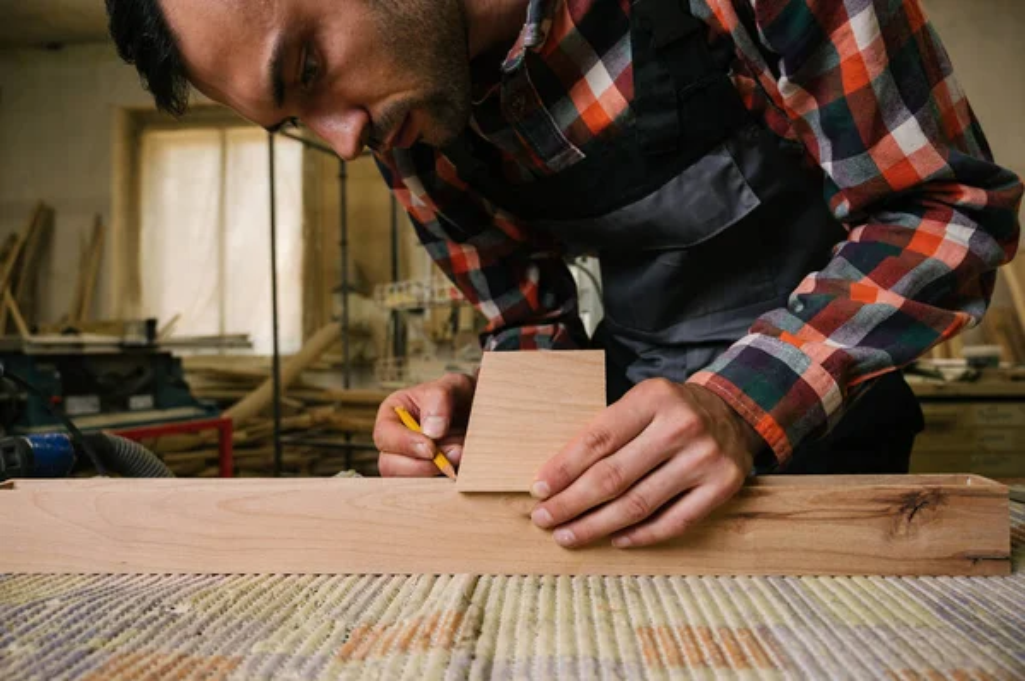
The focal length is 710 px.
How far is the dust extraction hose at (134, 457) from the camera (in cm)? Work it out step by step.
Endpoints: (86, 444), (174, 474)
Real span ≈ 14.3 cm
Apparent span = √((174 - 86)² + (474 - 444)²) = 93 px
Distance from the camera = focal length × real span / apparent span = 710 × 14.3 / 93 = 109.2 cm
